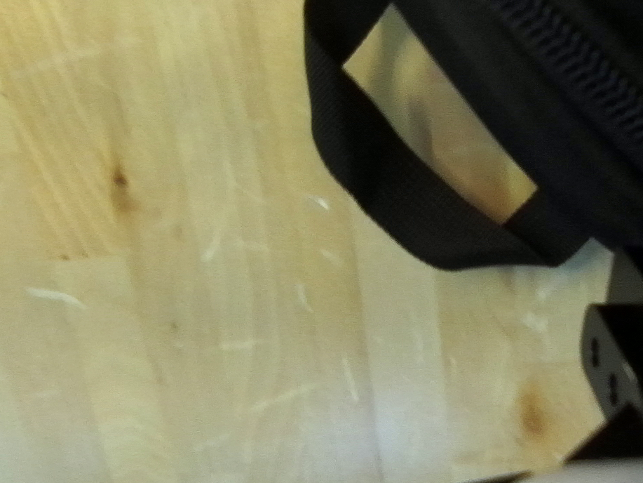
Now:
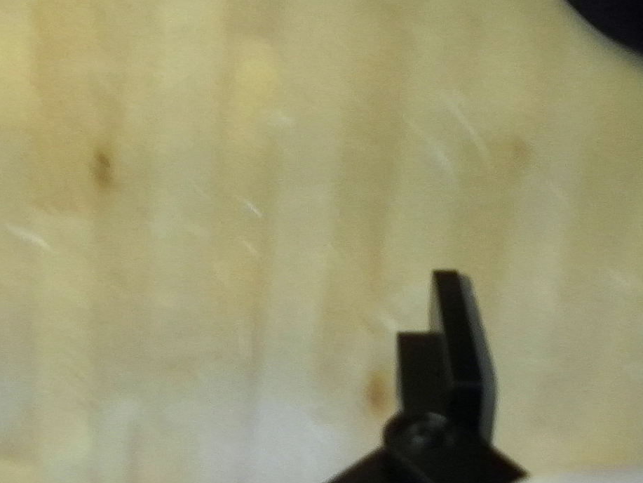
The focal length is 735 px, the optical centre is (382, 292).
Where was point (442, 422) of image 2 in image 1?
on the gripper
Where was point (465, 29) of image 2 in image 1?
out of view
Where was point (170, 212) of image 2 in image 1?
[216, 227]
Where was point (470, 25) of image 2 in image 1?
out of view
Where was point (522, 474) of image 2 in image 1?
on the gripper
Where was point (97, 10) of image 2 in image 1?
out of view
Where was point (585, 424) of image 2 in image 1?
out of view
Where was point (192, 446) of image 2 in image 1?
out of view
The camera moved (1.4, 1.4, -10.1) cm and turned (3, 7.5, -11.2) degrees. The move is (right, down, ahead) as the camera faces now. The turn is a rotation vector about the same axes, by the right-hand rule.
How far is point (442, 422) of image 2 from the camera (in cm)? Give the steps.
In image 1: it moves with the camera, so can't triangulate
Estimated depth ≈ 10.6 cm
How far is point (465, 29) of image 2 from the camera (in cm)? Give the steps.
In image 1: out of view, so can't triangulate
Estimated depth ≈ 32.1 cm
